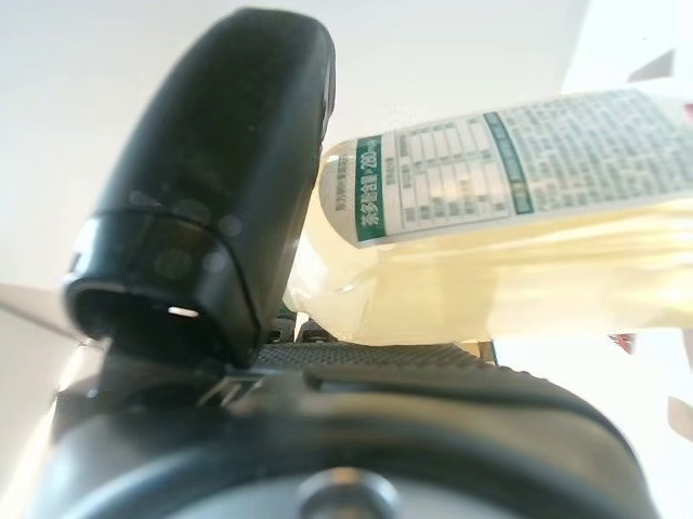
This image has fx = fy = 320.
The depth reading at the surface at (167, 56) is 21.5 centimetres.
